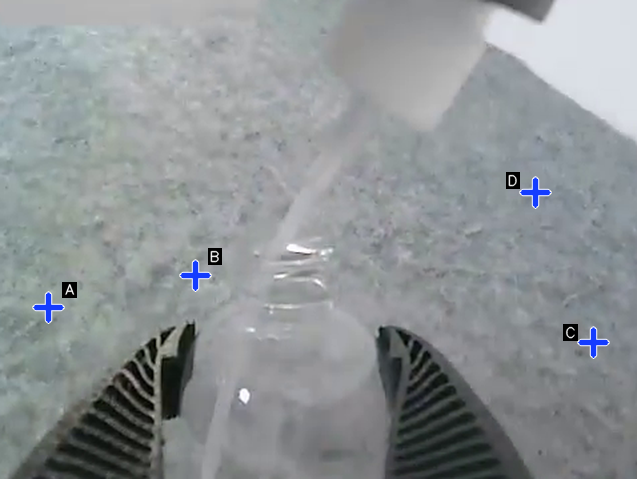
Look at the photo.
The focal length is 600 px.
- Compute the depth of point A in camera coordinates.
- 24 cm
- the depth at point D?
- 34 cm
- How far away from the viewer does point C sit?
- 28 cm
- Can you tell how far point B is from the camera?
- 26 cm
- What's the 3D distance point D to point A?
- 25 cm
